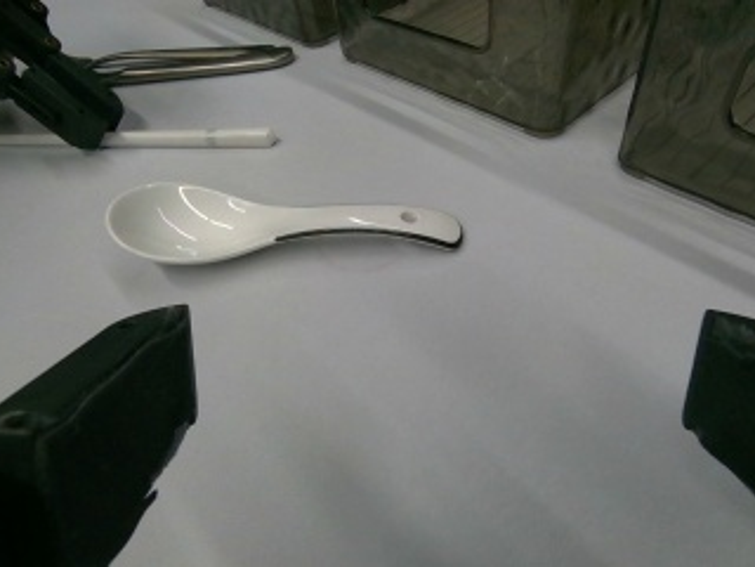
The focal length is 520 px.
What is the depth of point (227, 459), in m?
0.15
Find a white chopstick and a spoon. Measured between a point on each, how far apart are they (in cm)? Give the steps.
White chopstick: at (246, 135), depth ≈ 25.3 cm
Spoon: at (180, 223), depth ≈ 20.5 cm
Offset across the image ≈ 5.1 cm
Depth offset = 25.3 - 20.5 = 4.8 cm
Total distance = √(offset across the image² + depth offset²) = √(5.1² + 4.8²) = 7.0 cm
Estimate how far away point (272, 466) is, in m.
0.14
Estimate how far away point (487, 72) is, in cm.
22.8
